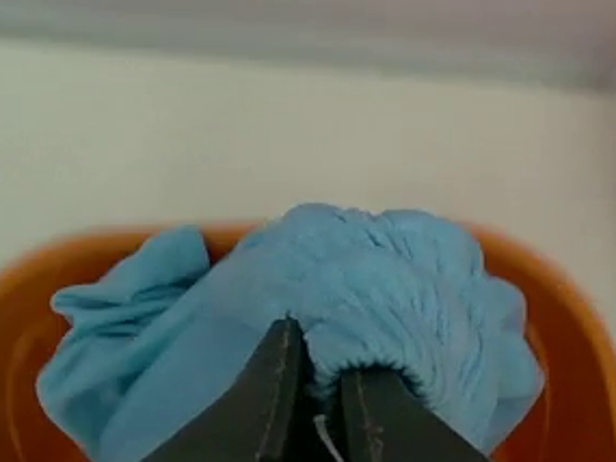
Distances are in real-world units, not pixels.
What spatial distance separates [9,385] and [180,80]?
0.28 metres

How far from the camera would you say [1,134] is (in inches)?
22.90

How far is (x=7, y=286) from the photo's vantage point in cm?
34.9

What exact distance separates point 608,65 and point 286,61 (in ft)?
0.75

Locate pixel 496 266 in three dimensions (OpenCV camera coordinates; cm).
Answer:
(7.9, 1.5, 35.4)

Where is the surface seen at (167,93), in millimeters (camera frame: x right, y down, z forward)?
(-98, -96, 594)

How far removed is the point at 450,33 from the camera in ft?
1.93

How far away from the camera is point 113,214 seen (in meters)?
0.55

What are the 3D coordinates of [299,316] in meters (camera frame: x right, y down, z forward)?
(-0.001, 0.013, 0.130)

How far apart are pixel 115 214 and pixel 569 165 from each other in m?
0.30

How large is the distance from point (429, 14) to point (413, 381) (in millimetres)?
488

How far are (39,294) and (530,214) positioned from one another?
0.32 metres

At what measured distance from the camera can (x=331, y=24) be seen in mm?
595

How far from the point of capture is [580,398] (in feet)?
1.14

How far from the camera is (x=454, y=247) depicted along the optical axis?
15.1 cm

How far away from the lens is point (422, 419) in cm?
9.9

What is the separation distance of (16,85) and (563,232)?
1.276ft

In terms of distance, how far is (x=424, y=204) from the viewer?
0.55 m
